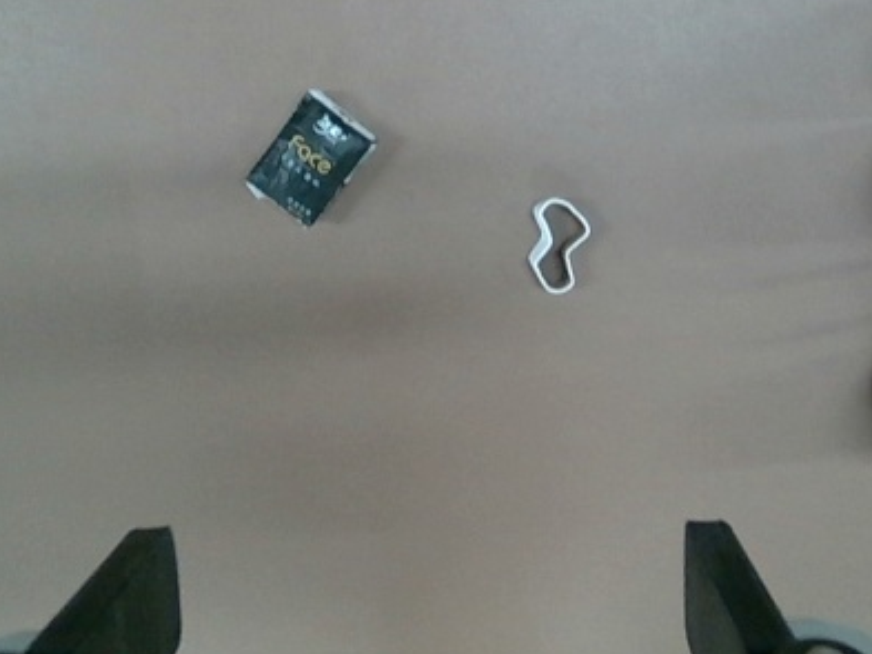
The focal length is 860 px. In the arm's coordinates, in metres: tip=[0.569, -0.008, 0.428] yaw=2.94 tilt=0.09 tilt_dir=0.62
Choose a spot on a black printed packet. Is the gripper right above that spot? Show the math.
Black printed packet: at (322, 145)
Spot straight below the gripper: (504, 201)
Gap right in the picture ≈ -0.120 m
Gap up in the picture ≈ 0.041 m
Picture right, in the arm's axes = (cos(yaw), sin(yaw)) = (cos(2.94), sin(2.94)) = (-0.980, 0.200)
Picture up, in the arm's axes = (-sin(yaw), cos(yaw)) = (-0.200, -0.980)
Move = gap right × picture right + gap up × picture up = -0.120 × (-0.980, 0.200) + 0.041 × (-0.200, -0.980) = (0.109, -0.064) m
New position = tip + move = (0.569, -0.008) + (0.109, -0.064) = (0.678, -0.072) m
Length of the move = √(0.109² + (-0.064)²) = 0.126 m
Lined up (within 0.02 m)? 0.126 ≥ 0.02, so no
